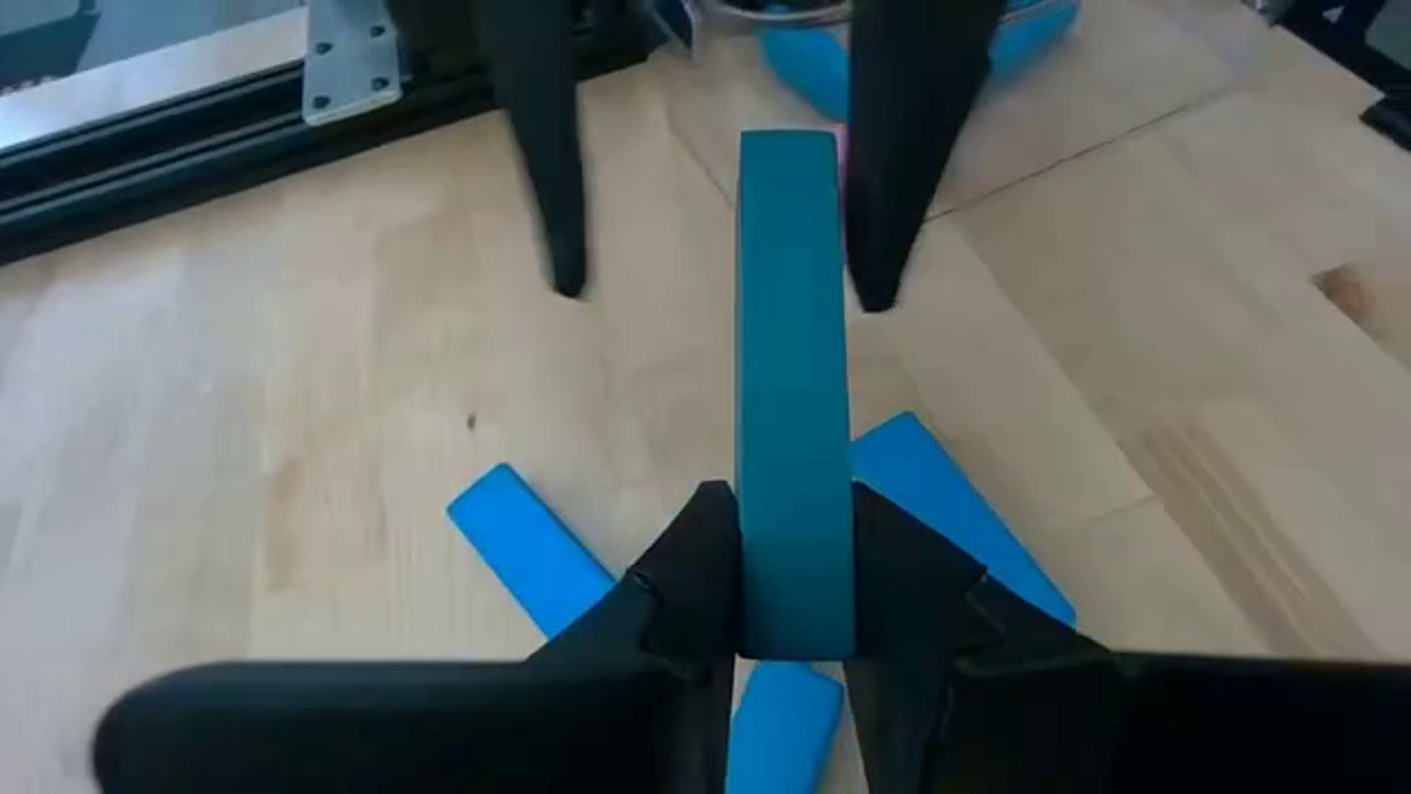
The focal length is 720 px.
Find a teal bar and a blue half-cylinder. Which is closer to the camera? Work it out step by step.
Teal bar: pixel (790, 345), depth ~ 9.4 cm
Blue half-cylinder: pixel (805, 56), depth ~ 32.0 cm
Depths: 9.4 < 32.0
Closer: teal bar
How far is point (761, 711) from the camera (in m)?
0.183
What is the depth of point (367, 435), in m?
0.266
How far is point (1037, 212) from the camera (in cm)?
28.0
